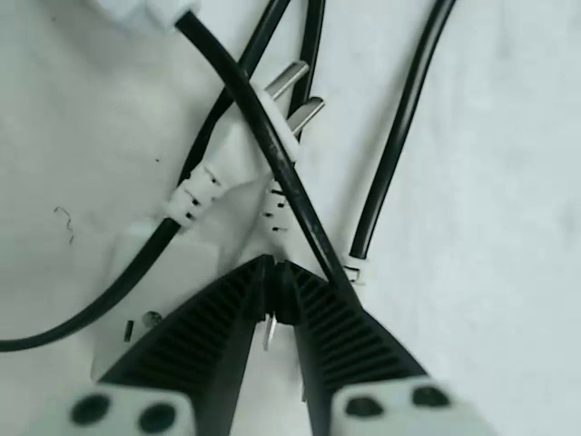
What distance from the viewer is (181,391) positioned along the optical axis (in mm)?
80

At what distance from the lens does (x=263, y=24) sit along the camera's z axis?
0.374ft

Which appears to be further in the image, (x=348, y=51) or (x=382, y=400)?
(x=348, y=51)

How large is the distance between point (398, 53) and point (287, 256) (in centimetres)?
6.9

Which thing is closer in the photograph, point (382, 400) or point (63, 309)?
point (382, 400)

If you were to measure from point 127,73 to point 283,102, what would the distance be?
1.78 inches

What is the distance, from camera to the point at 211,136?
0.113m

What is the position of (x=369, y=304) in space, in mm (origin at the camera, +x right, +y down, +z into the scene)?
(23, 29, 135)

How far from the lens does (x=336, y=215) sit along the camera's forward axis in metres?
0.128

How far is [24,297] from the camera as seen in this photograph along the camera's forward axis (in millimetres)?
130

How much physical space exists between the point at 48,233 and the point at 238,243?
58mm

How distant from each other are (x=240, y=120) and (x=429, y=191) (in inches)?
2.46

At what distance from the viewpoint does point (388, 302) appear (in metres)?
0.135

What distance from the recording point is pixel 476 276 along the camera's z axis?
0.441 feet

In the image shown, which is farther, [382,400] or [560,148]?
[560,148]

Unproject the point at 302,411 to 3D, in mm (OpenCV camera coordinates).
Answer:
(1, 67, 142)

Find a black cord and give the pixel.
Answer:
(272, 154)

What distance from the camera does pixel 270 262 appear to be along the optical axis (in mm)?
125
